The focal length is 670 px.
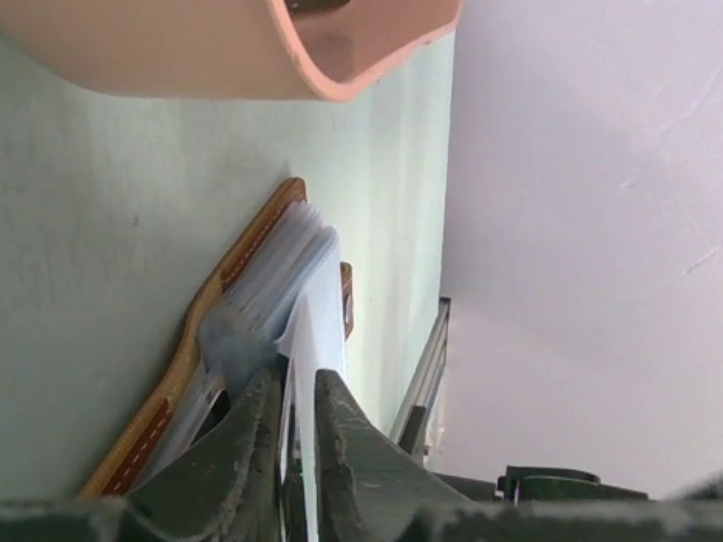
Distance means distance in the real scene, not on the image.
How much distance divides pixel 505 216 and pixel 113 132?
615mm

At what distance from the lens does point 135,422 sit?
11.9cm

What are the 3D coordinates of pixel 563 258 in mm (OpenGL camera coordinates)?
(202, 11, -693)

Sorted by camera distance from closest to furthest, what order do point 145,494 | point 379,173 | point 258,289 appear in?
point 145,494, point 258,289, point 379,173

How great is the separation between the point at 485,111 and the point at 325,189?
0.47 metres

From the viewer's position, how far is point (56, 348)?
0.322 feet

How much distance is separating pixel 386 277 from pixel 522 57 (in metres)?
0.36

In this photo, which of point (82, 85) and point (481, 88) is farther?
point (481, 88)

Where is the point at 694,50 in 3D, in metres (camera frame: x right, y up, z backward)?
(0.288, 0.191, -0.612)

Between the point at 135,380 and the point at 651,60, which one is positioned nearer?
the point at 135,380

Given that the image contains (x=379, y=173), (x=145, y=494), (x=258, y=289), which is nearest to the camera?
(x=145, y=494)

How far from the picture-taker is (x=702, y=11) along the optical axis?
602 mm

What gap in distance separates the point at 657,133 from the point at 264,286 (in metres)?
0.58

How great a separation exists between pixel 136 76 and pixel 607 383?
0.72m

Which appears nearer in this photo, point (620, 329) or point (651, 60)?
point (651, 60)

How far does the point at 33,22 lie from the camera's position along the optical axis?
0.244 ft

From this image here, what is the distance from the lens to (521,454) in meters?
0.77

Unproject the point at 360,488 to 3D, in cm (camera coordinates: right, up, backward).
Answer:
(0.0, -2.6, -7.9)

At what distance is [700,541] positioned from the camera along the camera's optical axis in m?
0.03

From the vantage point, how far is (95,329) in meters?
0.11

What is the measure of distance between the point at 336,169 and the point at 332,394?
139 millimetres

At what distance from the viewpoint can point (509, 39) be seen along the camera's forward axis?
2.107 feet

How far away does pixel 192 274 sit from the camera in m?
0.14
